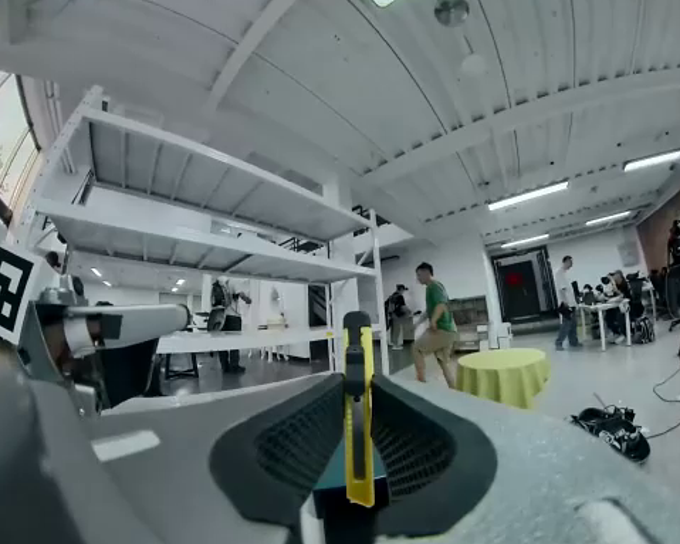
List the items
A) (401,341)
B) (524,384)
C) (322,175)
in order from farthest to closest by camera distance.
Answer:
(401,341)
(322,175)
(524,384)

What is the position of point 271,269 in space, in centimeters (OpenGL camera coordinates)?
(-43.6, 1.8, -134.3)

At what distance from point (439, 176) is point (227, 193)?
100.22 inches

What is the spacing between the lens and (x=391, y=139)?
1.992 metres

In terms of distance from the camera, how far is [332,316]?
6.416 ft

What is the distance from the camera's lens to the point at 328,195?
224.5cm

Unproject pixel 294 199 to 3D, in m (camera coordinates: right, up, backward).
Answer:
(-0.291, 0.456, -1.304)

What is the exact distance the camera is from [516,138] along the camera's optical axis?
1687 millimetres

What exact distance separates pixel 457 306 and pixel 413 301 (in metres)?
1.054

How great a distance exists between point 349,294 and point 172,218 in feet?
14.419

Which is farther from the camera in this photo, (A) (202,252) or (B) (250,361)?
(B) (250,361)

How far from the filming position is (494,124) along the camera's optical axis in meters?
1.486

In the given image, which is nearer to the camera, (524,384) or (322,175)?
(524,384)

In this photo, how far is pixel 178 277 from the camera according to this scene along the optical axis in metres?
5.932

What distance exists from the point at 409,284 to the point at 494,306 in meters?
2.069

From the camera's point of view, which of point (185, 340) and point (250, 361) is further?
point (250, 361)

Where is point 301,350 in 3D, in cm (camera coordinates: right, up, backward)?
(-75.8, -151.6, -401.1)

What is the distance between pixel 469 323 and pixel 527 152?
3421 millimetres

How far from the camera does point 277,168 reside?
2.465 meters

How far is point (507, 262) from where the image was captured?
4578 mm

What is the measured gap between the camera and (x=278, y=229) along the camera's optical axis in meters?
1.700

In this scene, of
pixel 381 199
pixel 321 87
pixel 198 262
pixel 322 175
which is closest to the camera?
pixel 198 262

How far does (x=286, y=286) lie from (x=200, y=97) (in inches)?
139.99
